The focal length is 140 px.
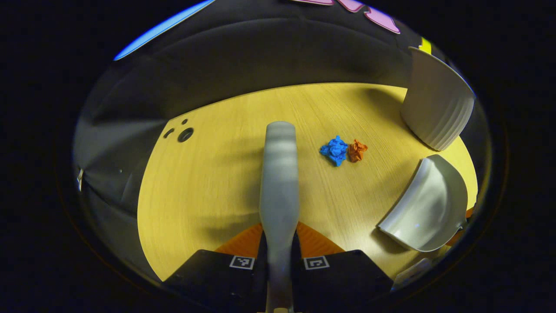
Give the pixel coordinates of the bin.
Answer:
(436, 102)

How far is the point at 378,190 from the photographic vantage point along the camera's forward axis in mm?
169

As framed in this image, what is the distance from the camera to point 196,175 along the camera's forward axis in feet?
0.75

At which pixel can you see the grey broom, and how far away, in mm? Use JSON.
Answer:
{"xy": [279, 174], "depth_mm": 126}

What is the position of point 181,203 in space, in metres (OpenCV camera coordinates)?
(-0.172, 0.090, 0.194)

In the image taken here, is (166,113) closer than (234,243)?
No

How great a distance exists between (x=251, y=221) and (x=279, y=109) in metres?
0.28

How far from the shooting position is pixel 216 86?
1.009 feet

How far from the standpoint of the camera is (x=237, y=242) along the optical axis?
9.3 cm

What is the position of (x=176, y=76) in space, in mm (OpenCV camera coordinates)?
(-260, -242, 221)

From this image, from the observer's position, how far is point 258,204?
18.8 cm

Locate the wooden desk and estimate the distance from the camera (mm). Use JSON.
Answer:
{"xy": [208, 174], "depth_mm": 227}

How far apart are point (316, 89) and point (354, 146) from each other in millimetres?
267

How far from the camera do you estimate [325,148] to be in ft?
0.72

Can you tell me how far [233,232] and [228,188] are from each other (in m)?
0.08

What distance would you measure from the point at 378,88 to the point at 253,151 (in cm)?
52.9

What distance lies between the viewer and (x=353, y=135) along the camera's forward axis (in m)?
0.24

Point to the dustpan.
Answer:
[428, 204]

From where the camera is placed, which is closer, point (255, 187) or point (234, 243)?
point (234, 243)

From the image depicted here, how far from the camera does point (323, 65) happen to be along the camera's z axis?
0.992 feet
